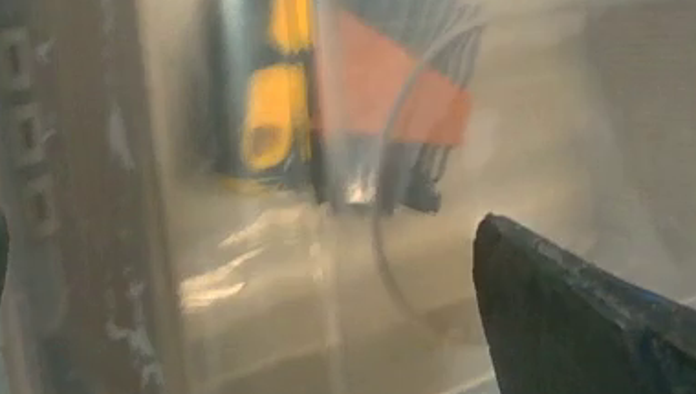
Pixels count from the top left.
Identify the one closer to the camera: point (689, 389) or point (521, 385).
point (689, 389)
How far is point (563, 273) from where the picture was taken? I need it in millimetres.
116
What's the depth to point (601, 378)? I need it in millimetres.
103
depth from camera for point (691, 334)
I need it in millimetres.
96
